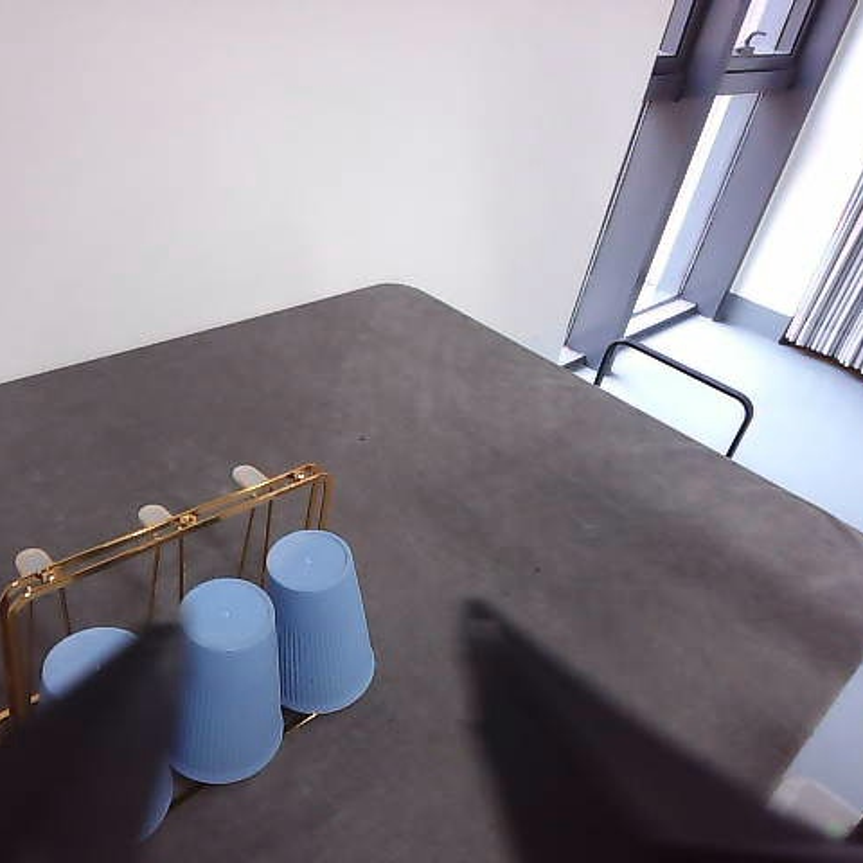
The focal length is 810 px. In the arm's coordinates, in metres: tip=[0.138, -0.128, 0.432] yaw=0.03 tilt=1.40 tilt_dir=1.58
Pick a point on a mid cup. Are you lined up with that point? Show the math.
Mid cup: at (225, 680)
Spot straight below the gripper: below the image
Error right in the image ≈ -0.031 m
Error up in the image ≈ 0.240 m
Image right, in the arm's axes = (cos(yaw), sin(yaw)) = (cos(0.03), sin(0.03)) = (1.000, 0.030)
Image up, in the arm's axes = (-sin(yaw), cos(yaw)) = (-0.030, 1.000)
Move = error right × image right + error up × image up = -0.031 × (1.000, 0.030) + 0.240 × (-0.030, 1.000) = (-0.038, 0.239) m
Goal = tip + move = (0.138, -0.128) + (-0.038, 0.239) = (0.100, 0.111) m
Distance to move = √((-0.038)² + 0.239²) = 0.242 m
Lined up (within 0.02 m)? 0.242 ≥ 0.02, so no
